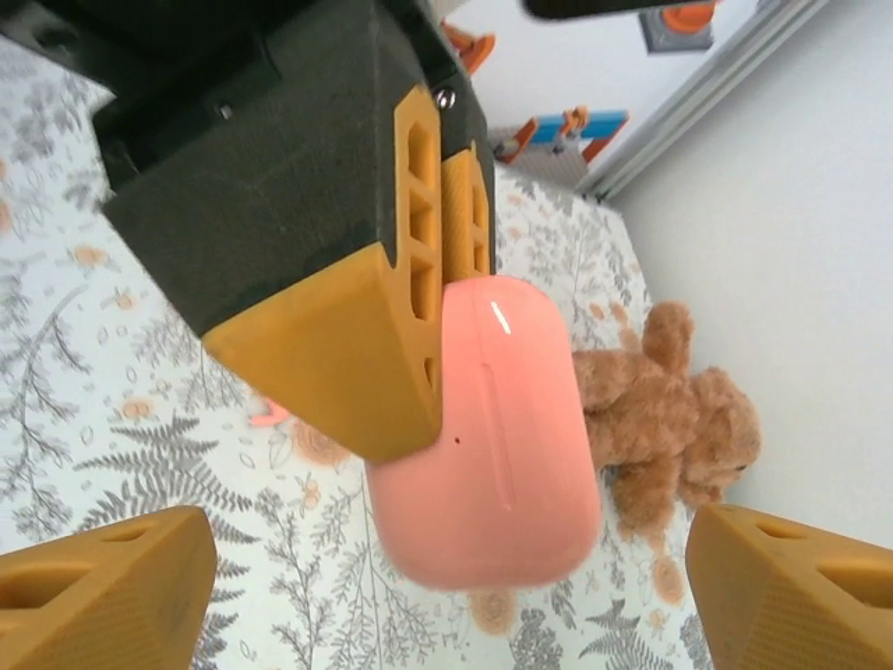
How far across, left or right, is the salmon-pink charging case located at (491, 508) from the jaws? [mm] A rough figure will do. That's 7 mm right.
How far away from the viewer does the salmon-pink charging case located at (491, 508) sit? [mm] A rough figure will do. Somewhere near 98 mm.
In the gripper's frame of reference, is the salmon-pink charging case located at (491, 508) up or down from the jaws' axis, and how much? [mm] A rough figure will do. Shift 1 mm up to line up.
